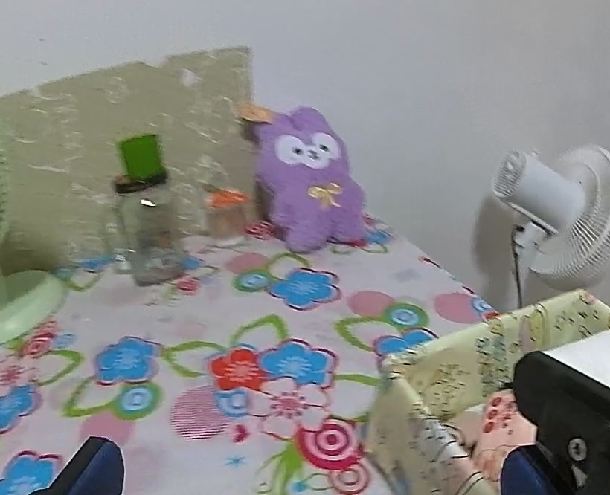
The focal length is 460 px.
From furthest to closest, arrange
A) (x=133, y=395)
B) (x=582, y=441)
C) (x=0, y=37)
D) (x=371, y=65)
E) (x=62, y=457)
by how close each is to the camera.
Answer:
(x=371, y=65), (x=0, y=37), (x=133, y=395), (x=62, y=457), (x=582, y=441)

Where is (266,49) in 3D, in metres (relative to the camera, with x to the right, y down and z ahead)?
(-0.058, -0.306, 0.656)

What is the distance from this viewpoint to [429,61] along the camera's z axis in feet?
2.453

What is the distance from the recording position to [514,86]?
0.823 m

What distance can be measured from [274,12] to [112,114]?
11.16 inches

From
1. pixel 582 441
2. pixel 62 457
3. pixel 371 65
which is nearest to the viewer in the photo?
pixel 582 441

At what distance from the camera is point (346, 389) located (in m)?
0.383

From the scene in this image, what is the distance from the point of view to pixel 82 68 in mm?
571

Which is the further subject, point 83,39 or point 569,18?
point 569,18

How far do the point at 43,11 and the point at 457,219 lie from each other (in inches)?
32.75

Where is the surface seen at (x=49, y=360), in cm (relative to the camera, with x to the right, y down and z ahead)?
(-28.7, 11.8, 44.5)

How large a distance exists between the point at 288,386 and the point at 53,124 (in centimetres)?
50.8

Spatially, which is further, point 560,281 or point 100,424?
point 560,281

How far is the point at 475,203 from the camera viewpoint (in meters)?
0.904

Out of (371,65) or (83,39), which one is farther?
(371,65)

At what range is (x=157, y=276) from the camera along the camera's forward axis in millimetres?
577

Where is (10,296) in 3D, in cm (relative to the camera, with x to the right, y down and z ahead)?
(-41.3, 5.4, 54.4)

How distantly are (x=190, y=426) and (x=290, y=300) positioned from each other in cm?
20.6

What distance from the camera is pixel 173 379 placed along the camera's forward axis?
0.408m

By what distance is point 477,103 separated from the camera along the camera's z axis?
0.811 metres

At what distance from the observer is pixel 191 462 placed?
1.043 ft

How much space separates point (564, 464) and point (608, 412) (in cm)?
1.6

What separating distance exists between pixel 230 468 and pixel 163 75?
1.778ft
